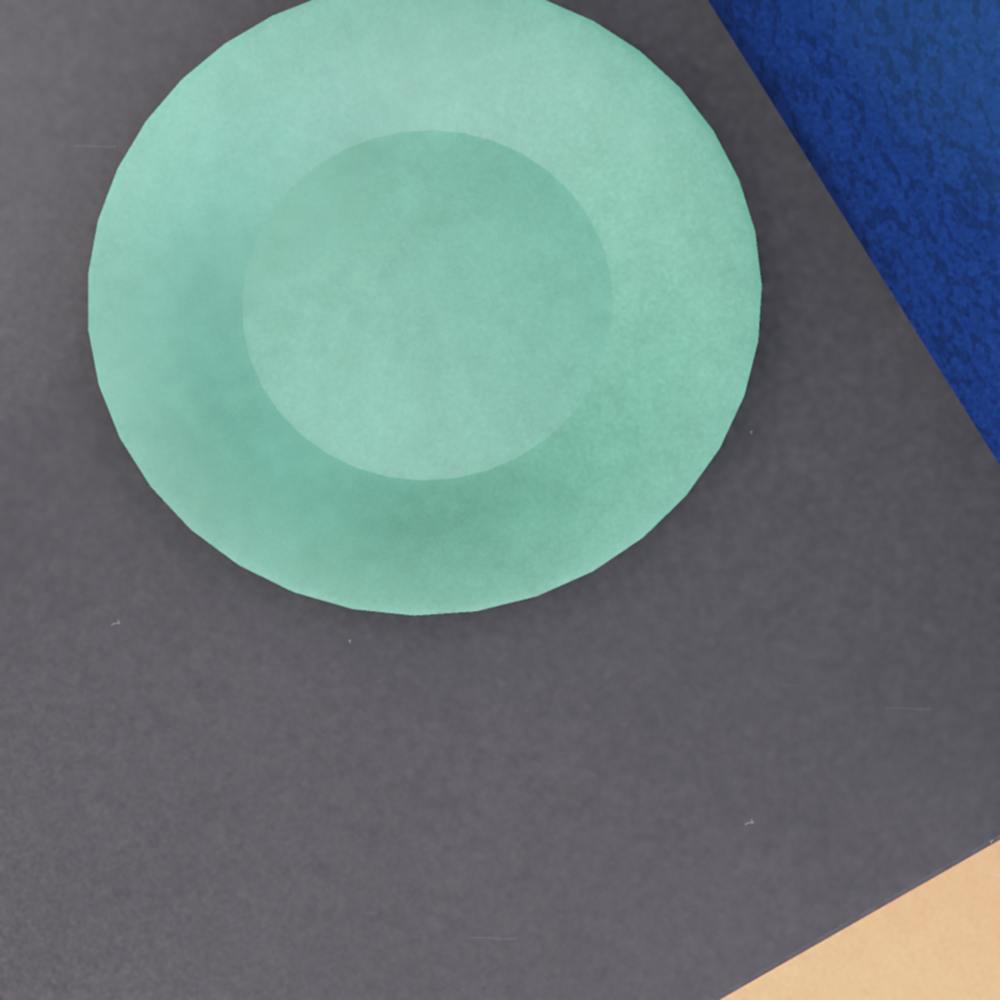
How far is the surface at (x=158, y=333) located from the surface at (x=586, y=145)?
Approx. 16.4 cm
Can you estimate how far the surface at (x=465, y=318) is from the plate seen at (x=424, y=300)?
Approx. 1.6 cm
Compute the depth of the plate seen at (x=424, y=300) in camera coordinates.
Approx. 45.3 cm
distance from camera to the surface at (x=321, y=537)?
Approx. 42.4 cm
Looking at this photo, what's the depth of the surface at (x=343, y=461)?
Approx. 44.0 cm
